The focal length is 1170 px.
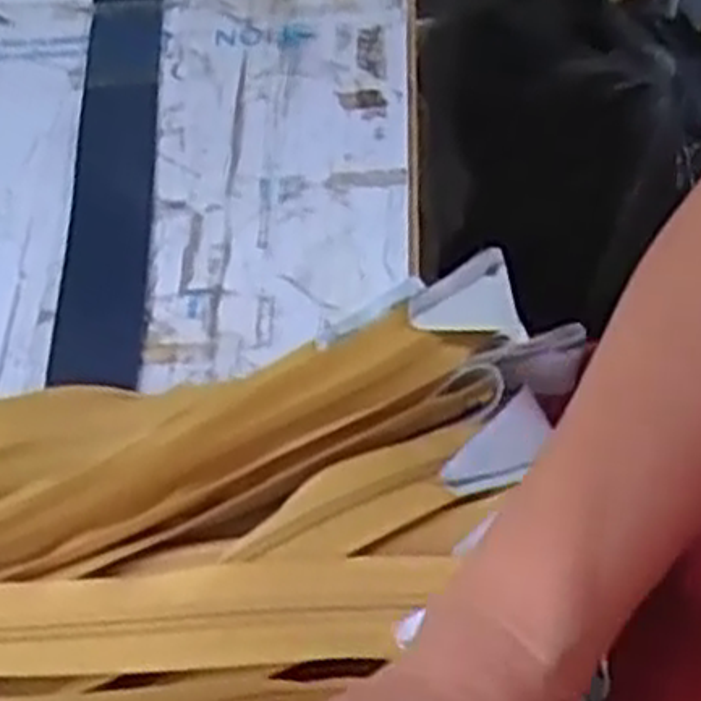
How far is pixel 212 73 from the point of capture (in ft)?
1.92

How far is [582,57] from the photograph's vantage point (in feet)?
2.79

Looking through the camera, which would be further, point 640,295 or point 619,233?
point 619,233

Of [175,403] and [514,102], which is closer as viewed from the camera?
[175,403]

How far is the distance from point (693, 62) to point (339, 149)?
424mm

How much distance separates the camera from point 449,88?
2.851 ft

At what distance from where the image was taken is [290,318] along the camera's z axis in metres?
0.51

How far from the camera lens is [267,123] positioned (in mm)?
565

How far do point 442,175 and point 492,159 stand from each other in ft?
0.13

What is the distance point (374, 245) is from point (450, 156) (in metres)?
0.39

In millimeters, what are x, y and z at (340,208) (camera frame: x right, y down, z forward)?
(-4, -66, 535)

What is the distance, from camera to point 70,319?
51.6 cm

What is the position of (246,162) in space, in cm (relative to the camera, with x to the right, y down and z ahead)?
(-4.9, -9.0, 55.5)

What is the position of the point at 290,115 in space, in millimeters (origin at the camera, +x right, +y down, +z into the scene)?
(-29, -115, 565)

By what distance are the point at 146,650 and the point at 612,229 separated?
605mm

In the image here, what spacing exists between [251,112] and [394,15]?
9.1 cm

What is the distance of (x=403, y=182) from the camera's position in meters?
0.54

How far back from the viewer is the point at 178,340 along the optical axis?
508mm

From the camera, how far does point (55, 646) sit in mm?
395

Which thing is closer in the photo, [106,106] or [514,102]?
[106,106]

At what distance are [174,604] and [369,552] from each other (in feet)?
0.22

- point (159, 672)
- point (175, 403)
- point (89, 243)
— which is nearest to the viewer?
point (159, 672)

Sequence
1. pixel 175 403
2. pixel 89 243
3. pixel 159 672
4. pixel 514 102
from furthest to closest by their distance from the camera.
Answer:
pixel 514 102
pixel 89 243
pixel 175 403
pixel 159 672
